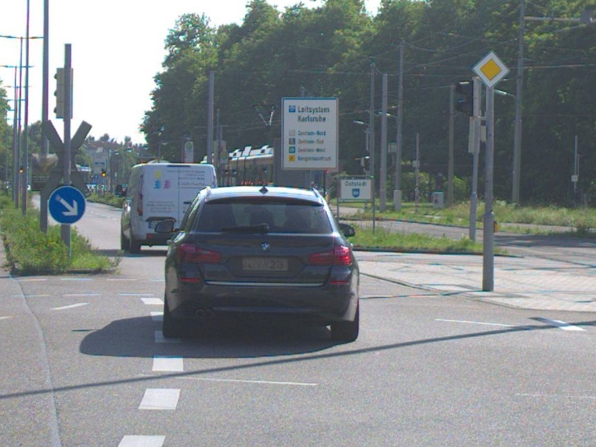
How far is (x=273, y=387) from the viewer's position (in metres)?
16.9

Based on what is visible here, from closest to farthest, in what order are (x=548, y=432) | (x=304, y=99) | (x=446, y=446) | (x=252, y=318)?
(x=446, y=446) < (x=548, y=432) < (x=252, y=318) < (x=304, y=99)

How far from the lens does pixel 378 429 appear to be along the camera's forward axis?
14046mm

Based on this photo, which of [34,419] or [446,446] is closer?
[446,446]

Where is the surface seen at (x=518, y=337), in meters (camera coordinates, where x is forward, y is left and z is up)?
(22.69, -2.28, -1.16)

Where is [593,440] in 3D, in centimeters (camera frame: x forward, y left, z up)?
(1383, -186, -135)

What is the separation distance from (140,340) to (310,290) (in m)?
2.47

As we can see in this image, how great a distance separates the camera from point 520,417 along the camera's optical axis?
49.9 ft

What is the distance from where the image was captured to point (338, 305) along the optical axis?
64.2ft

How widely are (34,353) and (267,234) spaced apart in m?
2.34

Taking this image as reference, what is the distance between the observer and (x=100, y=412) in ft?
48.8

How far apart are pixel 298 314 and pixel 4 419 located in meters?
5.56

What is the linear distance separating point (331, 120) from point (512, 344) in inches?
2064

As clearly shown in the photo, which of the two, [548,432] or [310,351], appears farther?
[310,351]

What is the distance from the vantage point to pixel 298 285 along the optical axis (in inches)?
766

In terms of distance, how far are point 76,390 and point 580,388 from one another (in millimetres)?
4016

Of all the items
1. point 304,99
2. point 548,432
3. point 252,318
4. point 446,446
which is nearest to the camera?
point 446,446

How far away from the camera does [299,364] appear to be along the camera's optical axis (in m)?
18.8

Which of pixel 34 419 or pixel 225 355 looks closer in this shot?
pixel 34 419

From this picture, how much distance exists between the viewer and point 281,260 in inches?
770

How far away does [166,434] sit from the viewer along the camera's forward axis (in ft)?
44.7

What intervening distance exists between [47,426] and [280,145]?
59838 millimetres

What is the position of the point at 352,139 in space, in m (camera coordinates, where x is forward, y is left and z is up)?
(73.80, -1.83, 2.82)
